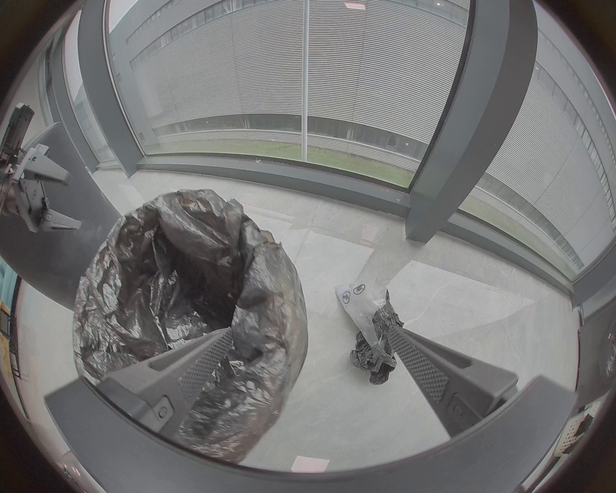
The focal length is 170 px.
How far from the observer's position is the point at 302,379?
0.805ft

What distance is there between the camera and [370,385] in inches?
9.24

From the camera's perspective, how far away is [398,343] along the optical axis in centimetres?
8.1

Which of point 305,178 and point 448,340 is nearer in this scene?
point 448,340

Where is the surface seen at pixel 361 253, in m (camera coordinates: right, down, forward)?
(0.129, 0.017, 0.387)

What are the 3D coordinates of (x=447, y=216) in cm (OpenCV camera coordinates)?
(30.7, -6.5, 29.5)

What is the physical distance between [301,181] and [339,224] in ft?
0.574

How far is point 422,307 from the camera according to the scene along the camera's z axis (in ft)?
1.028

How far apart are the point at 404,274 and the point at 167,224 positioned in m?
0.436

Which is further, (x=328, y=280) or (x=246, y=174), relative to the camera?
(x=246, y=174)

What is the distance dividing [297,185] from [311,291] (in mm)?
319

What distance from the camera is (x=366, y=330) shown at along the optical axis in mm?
254

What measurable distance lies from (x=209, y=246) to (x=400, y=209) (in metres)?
0.470

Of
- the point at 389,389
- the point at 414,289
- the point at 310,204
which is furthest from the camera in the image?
the point at 310,204

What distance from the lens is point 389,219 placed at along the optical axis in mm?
447

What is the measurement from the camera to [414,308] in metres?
0.312

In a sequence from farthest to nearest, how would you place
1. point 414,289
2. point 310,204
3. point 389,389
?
point 310,204 → point 414,289 → point 389,389

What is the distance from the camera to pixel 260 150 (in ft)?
1.662

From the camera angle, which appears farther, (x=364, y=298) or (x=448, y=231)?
(x=448, y=231)

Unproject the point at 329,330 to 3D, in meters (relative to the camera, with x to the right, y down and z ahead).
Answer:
(0.043, 0.161, 0.293)

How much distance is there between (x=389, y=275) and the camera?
1.173 ft

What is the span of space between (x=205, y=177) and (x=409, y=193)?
72.5 cm

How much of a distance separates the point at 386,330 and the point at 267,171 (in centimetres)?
52.1
